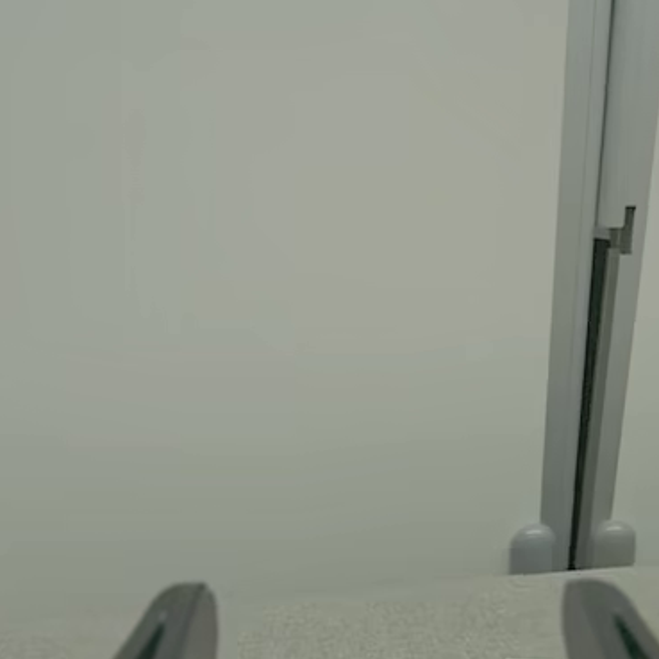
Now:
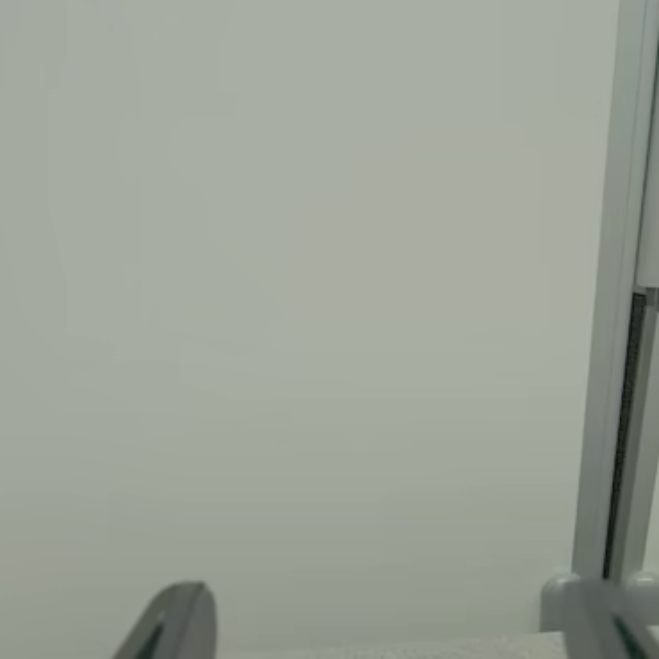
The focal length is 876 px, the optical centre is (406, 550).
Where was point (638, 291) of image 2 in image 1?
[599, 237]
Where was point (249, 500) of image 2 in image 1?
[209, 457]
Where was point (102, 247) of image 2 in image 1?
[46, 197]
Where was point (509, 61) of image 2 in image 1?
out of view
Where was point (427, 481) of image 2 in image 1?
[391, 433]
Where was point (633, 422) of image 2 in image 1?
[597, 368]
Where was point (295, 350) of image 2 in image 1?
[250, 301]
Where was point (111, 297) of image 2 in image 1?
[57, 249]
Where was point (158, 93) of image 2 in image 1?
[96, 33]
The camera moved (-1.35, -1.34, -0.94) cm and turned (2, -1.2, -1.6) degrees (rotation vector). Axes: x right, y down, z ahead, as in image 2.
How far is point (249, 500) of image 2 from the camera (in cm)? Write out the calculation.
In image 1: (209, 457)
Lens distortion: small
Without the rotation = (209, 457) rotated by (-2, 1.2, 1.6) degrees = (231, 483)
Parallax in x = 231 − 249 = -18 px
Pixels from centre = 231 − 406 = -175 px
Depth = (focal length × move right − pixels from centre × move ahead) ÷ parallax = (876 × (-1.35) − (-175) × (-0.94)) ÷ (-18) = (-1182.6 − 164.5) ÷ (-18) = -1347.1 ÷ (-18) = 74.8 cm
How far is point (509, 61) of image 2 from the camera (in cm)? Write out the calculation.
In image 1: out of view, so can't triangulate
Depth ≈ 60.8 cm
